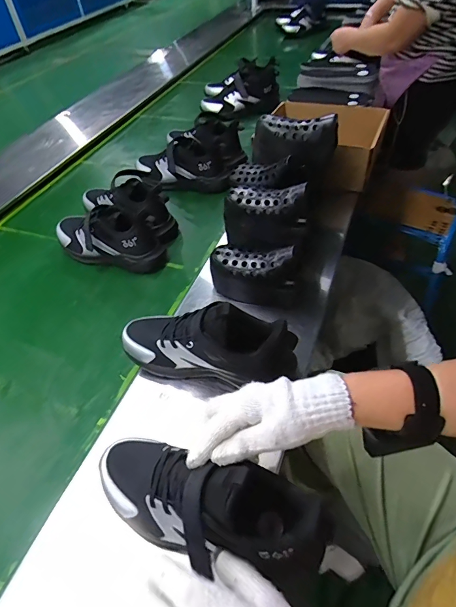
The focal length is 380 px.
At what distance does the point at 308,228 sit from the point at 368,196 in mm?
575

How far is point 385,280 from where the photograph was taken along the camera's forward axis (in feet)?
3.638

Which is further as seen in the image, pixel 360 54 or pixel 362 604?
pixel 360 54

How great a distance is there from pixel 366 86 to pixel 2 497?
47.86 inches

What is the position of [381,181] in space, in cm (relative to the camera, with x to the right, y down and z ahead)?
(44.7, -35.7, 110.6)

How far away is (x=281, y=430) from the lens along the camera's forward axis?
33.9cm

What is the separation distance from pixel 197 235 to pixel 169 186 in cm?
19.3

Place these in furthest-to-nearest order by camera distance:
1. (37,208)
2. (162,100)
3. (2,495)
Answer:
(162,100), (37,208), (2,495)

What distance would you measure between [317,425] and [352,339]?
0.741 m

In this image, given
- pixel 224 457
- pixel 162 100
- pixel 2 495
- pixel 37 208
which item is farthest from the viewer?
pixel 162 100

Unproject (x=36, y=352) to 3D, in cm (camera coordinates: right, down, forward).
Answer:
(-32.3, 8.3, 64.0)

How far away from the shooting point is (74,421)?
55.6cm

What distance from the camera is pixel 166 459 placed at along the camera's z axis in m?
0.405

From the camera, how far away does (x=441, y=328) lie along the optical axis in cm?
146.2

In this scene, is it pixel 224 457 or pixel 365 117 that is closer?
pixel 224 457

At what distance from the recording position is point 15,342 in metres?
0.667

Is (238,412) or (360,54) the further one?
(360,54)

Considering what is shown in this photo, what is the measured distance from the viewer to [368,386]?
0.350 m

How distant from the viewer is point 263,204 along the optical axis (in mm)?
600

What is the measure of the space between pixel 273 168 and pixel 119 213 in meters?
0.299

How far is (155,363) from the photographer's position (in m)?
0.543

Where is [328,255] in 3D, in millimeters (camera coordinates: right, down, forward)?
(184, -88, 695)

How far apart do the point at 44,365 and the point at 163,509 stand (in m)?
0.356
